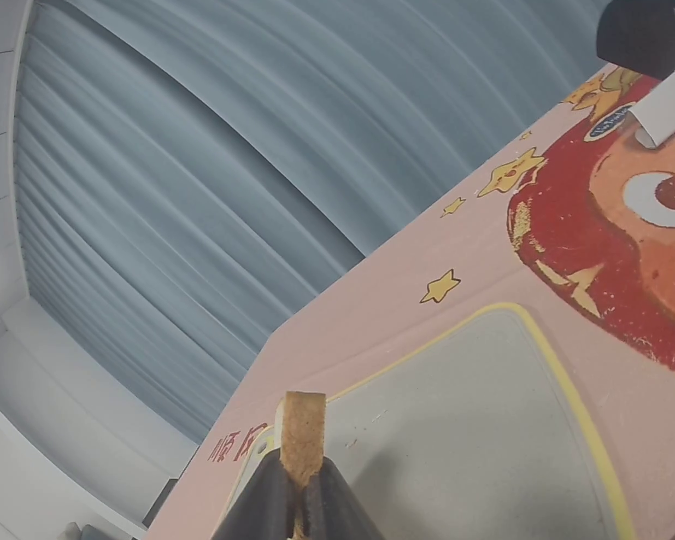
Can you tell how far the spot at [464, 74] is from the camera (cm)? Estimated at 68.1 cm.
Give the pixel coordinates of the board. [477, 458]
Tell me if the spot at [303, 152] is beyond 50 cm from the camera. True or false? True.
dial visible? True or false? False.
